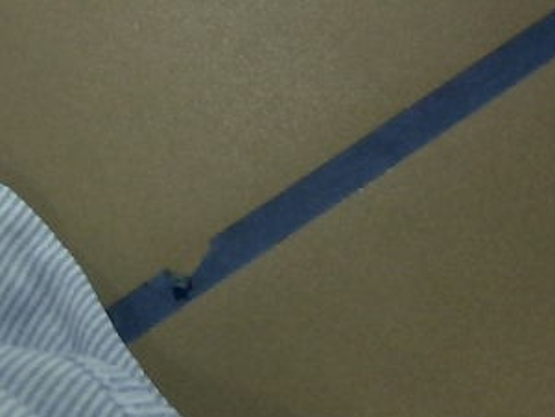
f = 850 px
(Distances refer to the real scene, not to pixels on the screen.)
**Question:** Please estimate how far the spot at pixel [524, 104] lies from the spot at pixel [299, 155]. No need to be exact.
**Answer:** Approximately 2 inches

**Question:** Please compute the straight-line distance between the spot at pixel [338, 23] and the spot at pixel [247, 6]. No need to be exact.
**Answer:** Approximately 1 inch

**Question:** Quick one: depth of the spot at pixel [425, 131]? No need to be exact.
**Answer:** Approximately 8 inches

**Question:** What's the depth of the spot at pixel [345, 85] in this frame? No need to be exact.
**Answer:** Approximately 8 inches

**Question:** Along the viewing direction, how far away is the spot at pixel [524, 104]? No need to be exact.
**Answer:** Approximately 8 inches

